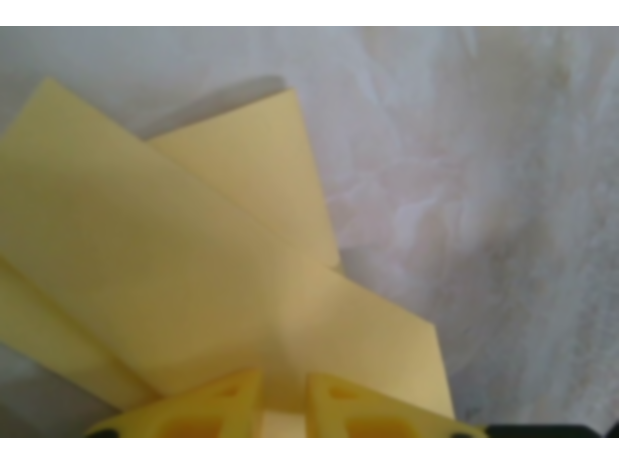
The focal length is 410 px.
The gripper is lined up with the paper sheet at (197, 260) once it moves 17 millimetres to the left and 35 millimetres up.
